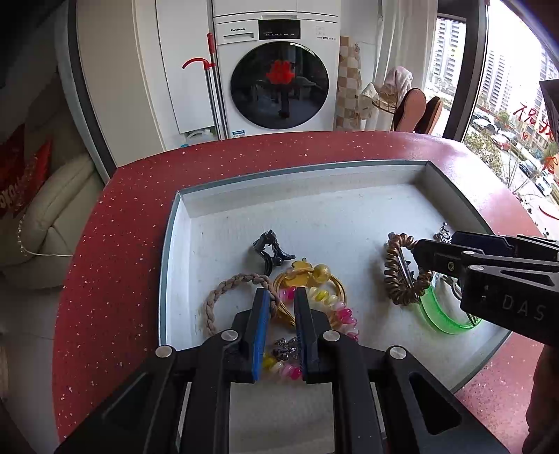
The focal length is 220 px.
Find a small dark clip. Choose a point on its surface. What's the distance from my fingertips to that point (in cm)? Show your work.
Where the fingertips would meet: pixel (281, 295), depth ≈ 13.1 cm
Small dark clip: pixel (268, 238), depth ≈ 14.9 cm
Forward = object depth - fingertip depth = 14.9 - 13.1 = 1.8 cm
Right of the fingertips ≈ -0.9 cm
Down from the fingertips ≈ -3.5 cm
Distance = sqrt(forward^2 + right^2 + down^2) = sqrt(1.8^2 + (-0.9)^2 + (-3.5)^2) = 4.0 cm
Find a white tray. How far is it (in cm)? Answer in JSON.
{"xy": [334, 215], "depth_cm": 20.0}
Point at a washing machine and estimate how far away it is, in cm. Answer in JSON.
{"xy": [276, 59], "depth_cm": 76.0}
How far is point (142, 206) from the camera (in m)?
0.227
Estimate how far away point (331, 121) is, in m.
1.122
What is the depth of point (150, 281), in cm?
16.4
